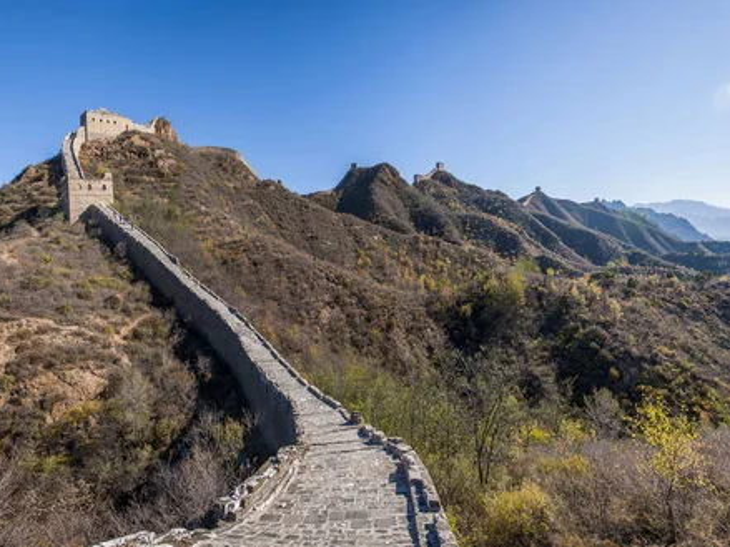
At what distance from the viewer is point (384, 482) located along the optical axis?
7948mm

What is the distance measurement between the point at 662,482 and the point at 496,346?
26401mm

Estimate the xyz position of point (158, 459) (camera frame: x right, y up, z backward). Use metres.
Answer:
(-5.74, -5.20, -12.44)

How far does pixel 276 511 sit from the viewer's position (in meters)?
7.14

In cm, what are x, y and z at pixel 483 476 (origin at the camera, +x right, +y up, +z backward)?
(351, -600, -1289)

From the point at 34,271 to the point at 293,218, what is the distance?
33354 millimetres

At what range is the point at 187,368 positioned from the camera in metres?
16.1

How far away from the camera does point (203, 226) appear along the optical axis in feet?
113

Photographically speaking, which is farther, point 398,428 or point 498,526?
point 398,428

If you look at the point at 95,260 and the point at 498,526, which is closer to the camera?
the point at 498,526

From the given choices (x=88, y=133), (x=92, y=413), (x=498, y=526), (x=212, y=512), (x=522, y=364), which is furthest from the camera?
(x=88, y=133)

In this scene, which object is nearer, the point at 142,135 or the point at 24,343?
the point at 24,343

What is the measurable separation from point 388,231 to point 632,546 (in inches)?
2059

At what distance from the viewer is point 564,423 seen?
21554 millimetres

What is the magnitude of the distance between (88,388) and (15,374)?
194 centimetres

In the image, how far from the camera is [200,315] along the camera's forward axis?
18428 millimetres

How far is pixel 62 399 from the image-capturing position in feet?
43.4

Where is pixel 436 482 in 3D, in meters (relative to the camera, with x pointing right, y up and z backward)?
(1.86, -5.42, -11.31)

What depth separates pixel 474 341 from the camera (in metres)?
36.1

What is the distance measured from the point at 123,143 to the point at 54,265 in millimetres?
25429

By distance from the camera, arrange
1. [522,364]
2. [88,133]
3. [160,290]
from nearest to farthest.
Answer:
[160,290] → [522,364] → [88,133]

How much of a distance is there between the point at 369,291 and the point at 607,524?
1030 inches

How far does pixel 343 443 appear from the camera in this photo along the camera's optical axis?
966 centimetres
